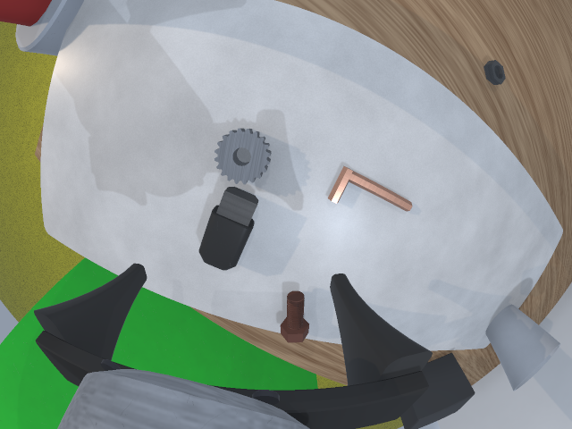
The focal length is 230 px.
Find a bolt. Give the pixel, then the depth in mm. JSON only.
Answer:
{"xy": [295, 318], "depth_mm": 149}

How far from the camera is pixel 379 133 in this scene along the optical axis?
120 mm

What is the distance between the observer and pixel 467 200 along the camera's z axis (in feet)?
0.44

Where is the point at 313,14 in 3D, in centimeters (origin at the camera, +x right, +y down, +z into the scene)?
(1.5, -11.0, 9.4)

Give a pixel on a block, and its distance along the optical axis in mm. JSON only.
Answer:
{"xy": [439, 393], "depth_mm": 169}

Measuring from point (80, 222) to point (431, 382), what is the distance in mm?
392

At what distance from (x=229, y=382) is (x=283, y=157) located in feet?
1.92

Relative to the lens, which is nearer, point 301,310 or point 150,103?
point 150,103

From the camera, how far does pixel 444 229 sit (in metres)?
0.14

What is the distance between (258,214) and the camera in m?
0.14

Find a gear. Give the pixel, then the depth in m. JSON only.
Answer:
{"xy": [232, 160], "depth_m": 0.113}

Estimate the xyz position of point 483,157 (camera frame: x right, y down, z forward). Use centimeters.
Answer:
(14.4, -4.2, 12.3)

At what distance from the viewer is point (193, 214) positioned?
135 millimetres

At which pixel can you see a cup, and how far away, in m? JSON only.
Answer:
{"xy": [508, 336], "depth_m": 0.160}

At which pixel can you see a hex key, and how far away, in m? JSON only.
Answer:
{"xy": [367, 187], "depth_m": 0.125}

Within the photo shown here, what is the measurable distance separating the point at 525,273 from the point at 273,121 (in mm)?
332

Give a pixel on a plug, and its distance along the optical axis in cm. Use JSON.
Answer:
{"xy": [228, 229], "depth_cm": 12.1}

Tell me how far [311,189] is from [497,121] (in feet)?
0.51

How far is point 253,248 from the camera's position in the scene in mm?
144

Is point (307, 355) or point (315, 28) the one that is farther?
point (307, 355)

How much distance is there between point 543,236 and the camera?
154mm

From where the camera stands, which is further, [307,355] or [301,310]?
[307,355]

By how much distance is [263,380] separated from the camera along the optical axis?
21.38 inches
